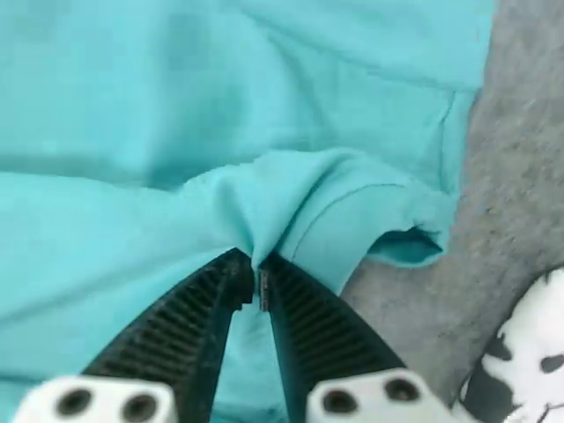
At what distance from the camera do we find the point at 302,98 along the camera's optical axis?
0.131 metres

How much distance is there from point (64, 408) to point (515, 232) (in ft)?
0.495

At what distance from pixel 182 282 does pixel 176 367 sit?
3.2cm

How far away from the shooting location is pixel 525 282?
15.5 cm

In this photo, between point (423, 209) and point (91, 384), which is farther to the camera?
point (423, 209)

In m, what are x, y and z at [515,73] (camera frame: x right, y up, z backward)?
(0.079, 0.044, -0.133)

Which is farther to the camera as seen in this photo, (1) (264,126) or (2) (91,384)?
(1) (264,126)

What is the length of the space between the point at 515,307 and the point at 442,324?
0.089 feet

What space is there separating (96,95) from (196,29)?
0.040m

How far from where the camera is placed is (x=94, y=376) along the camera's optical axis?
0.080 metres

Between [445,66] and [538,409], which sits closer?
[445,66]

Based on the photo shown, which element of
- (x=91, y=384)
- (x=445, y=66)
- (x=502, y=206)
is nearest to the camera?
(x=91, y=384)

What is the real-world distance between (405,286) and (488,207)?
0.138 ft

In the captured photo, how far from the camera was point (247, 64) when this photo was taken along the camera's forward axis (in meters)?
0.129

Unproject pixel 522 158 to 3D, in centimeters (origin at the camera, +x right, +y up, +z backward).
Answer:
(8.6, 1.7, -14.1)

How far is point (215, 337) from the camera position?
9.7cm

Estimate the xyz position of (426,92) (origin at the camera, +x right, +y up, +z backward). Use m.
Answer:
(0.048, 0.037, -0.129)

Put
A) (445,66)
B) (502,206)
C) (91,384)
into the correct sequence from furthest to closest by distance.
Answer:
1. (502,206)
2. (445,66)
3. (91,384)

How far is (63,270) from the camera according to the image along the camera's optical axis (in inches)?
5.64

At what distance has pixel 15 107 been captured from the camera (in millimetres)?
134

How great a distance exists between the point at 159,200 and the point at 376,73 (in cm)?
8.3

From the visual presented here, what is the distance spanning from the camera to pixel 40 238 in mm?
142

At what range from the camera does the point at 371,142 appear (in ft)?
0.439
